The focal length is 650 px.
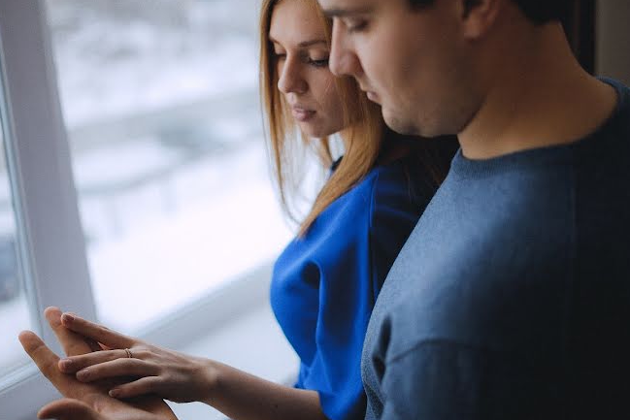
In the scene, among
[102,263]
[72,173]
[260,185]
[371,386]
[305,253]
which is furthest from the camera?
[260,185]

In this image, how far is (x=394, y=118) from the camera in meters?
0.67

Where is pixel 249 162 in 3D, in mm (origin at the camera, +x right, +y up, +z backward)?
(-178, 131, -1807)

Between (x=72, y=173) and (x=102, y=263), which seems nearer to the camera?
(x=72, y=173)

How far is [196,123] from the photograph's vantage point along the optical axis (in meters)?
1.66

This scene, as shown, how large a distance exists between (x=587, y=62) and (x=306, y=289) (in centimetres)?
92

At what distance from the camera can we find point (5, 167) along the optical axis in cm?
118

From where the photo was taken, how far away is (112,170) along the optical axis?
1492 mm

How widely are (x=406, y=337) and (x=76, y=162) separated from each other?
1.00 metres

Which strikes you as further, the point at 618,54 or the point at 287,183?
the point at 618,54

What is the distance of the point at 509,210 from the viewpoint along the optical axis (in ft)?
1.89

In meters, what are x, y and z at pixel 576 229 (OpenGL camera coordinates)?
(0.23, -0.02, -0.55)

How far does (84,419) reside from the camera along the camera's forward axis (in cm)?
78

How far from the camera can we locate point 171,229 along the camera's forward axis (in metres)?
1.68

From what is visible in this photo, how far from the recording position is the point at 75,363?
0.85 meters

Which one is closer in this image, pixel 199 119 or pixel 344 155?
pixel 344 155

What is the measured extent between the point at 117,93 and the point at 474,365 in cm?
113

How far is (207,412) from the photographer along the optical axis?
1.28 meters

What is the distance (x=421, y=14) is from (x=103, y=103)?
3.27ft

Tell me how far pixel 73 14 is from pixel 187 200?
56 centimetres

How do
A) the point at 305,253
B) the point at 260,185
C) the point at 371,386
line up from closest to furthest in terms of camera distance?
the point at 371,386
the point at 305,253
the point at 260,185

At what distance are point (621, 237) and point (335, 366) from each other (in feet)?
1.58

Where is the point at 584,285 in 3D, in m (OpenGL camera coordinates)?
(0.23, -0.06, -0.54)
